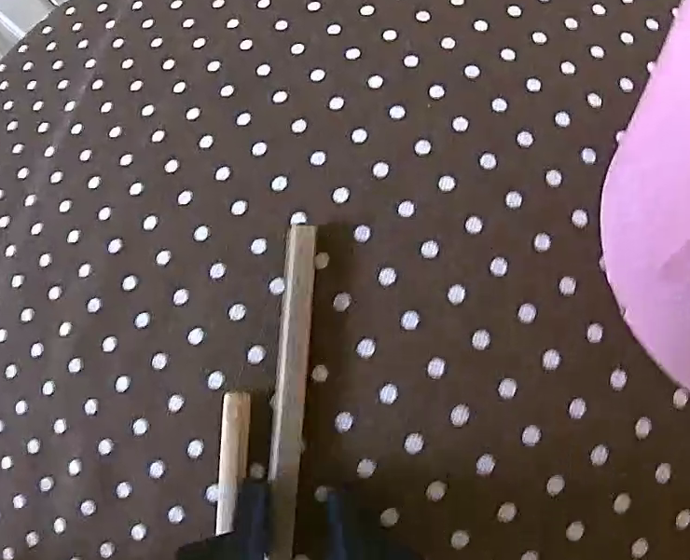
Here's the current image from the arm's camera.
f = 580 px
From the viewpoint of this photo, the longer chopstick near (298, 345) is 122 millimetres away.
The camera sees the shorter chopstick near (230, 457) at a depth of 116 millimetres.
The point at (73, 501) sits 124 millimetres from the camera.
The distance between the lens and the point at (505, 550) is 104 millimetres.
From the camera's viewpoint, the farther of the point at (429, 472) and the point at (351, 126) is the point at (351, 126).
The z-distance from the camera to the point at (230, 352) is 127 millimetres.
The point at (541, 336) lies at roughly 115 millimetres from the camera.
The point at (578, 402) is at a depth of 109 millimetres.
